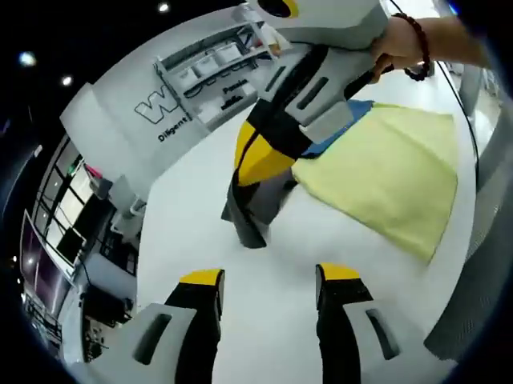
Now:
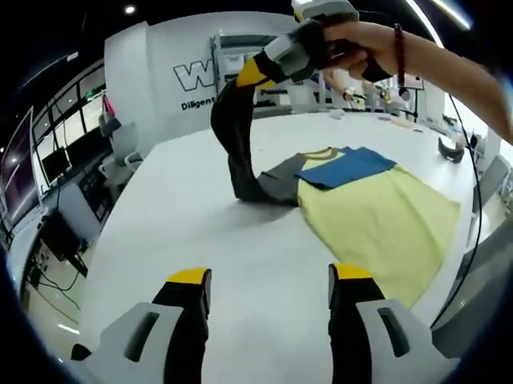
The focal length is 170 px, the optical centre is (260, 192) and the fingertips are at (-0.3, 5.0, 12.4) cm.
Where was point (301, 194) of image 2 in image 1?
[295, 171]
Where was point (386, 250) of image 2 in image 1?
[395, 189]
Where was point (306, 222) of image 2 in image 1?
[310, 194]
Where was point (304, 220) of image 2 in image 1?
[309, 194]
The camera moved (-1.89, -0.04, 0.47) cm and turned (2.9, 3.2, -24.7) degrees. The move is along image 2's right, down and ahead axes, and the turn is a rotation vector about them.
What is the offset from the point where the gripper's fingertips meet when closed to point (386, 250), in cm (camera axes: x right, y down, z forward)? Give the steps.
Same point in image 1: (395, 189)
Lens distortion: too large to triangulate
Estimated depth ≈ 18.1 cm
Right of the camera ≈ 17.8 cm
Down from the camera ≈ 8.2 cm
Offset = (right, down, depth) - fingertips = (17.8, 8.2, 18.1) - (-0.3, 5.0, 12.4) = (18.1, 3.2, 5.7) cm
Between the fingers? no
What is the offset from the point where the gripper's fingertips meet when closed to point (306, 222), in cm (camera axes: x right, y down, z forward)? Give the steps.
Same point in image 1: (310, 194)
Lens distortion: small
Corrected for the turn = (310, 194) rotated by (-2.9, -3.2, 24.7) degrees = (293, 221)
Disparity in x = 293 - 306 = -13 px
Pixels from centre = 293 - 260 = 33 px
Depth = (focal length * move right - pixels from centre * move ahead) / disparity = (170 * (-1.89) - 33 * 0.47) / (-13) = (-321.3 - 15.51) / (-13) = -336.81 / (-13) = 25.9 cm
Right of the camera ≈ 7.2 cm
Down from the camera ≈ 4.7 cm
Offset = (right, down, depth) - fingertips = (7.2, 4.7, 25.9) - (-0.3, 5.0, 12.4) = (7.5, -0.3, 13.5) cm
Between the fingers? no
